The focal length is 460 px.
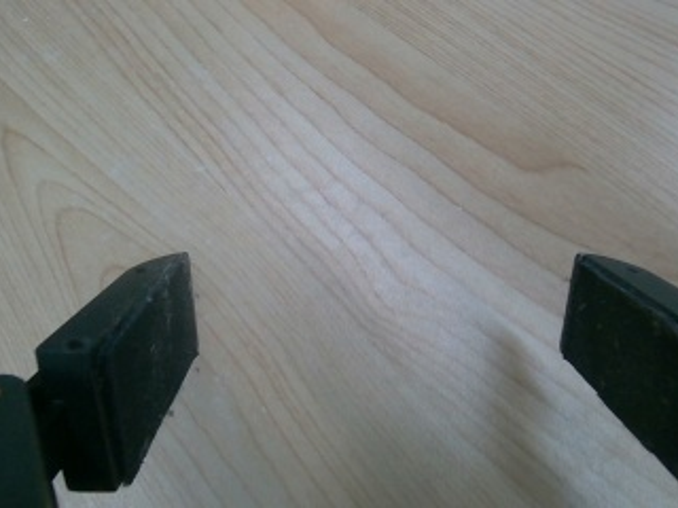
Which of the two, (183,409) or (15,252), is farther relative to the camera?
(15,252)

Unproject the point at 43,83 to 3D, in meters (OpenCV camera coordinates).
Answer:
(-0.114, -0.066, 0.178)

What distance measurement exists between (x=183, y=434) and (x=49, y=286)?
0.065 metres

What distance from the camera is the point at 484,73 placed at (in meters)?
0.160

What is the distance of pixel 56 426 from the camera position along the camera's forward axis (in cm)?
6.3

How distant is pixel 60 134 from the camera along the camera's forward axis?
16.7 cm

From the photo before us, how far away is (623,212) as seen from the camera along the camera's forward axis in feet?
0.443

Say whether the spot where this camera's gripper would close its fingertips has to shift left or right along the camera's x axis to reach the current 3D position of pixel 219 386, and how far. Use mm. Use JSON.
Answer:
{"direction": "left", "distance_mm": 43}

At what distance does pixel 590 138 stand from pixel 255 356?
0.406ft

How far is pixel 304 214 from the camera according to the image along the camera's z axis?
14.5 cm

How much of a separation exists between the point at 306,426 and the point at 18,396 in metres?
0.073

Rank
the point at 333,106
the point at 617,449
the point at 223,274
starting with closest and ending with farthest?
the point at 617,449, the point at 223,274, the point at 333,106

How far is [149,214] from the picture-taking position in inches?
5.92

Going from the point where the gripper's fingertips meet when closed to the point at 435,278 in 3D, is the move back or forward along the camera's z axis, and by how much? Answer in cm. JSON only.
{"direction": "forward", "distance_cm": 2.1}

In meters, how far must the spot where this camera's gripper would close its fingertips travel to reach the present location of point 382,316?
0.021

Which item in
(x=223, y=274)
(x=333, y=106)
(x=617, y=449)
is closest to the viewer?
(x=617, y=449)

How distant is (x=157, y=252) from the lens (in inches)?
5.69

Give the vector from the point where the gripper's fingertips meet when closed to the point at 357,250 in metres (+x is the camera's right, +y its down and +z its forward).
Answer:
(-0.004, -0.007, 0.026)

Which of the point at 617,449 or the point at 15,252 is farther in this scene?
the point at 15,252

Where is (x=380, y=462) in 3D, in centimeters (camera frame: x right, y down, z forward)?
(1.0, 5.3, 11.6)

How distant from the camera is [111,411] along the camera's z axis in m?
0.067

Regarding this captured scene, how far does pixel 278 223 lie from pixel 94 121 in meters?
0.084

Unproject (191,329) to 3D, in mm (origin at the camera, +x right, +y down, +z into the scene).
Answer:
(-32, 16, 99)

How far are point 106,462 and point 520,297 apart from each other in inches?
4.17

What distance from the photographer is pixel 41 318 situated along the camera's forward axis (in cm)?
14.0

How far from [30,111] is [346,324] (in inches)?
5.74

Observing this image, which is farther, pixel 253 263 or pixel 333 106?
pixel 333 106
